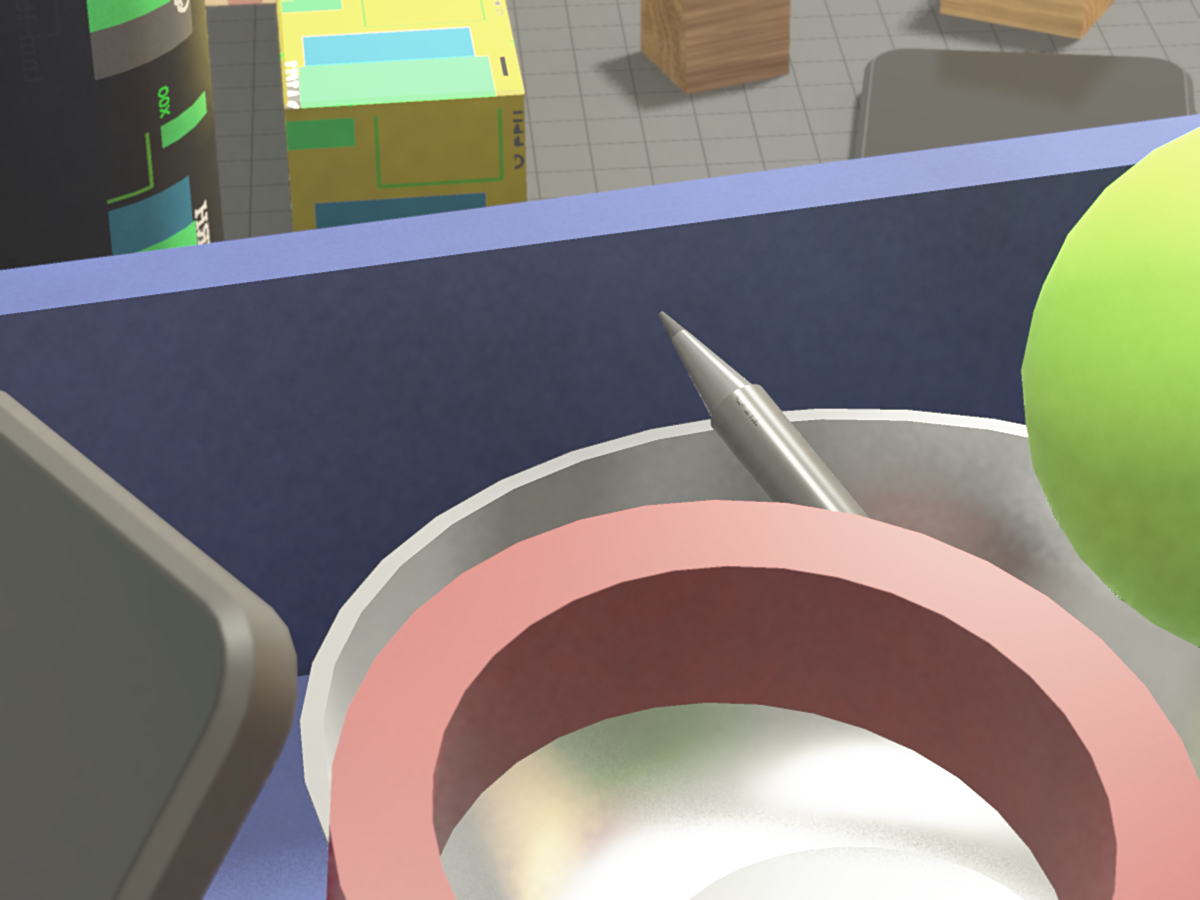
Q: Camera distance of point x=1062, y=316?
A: 42.6 cm
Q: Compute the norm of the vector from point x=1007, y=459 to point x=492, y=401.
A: 8.0 cm
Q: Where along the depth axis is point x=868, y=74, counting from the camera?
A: 70.8 cm
